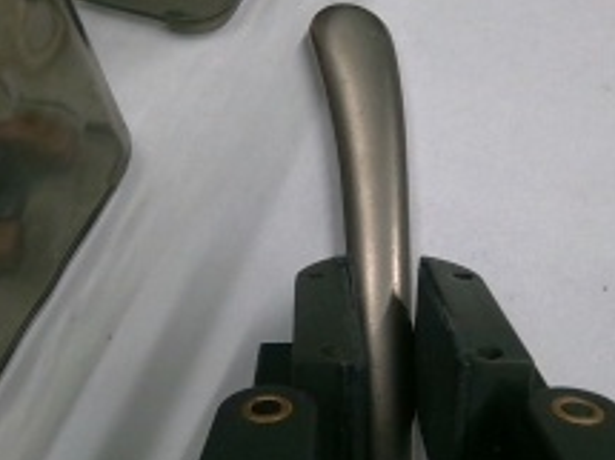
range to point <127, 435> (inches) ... 4.2
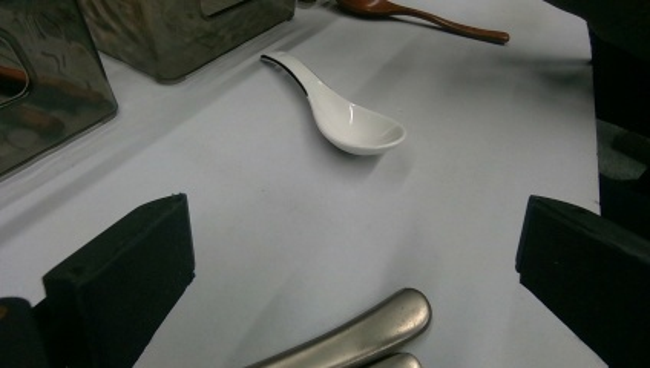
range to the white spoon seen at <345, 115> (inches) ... 8.0
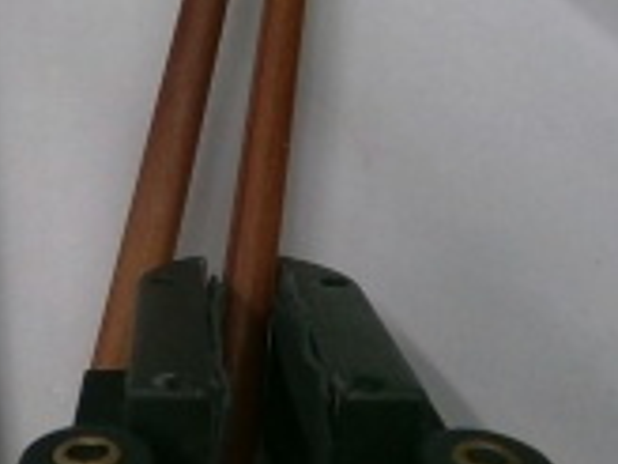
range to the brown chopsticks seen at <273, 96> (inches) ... 4.5
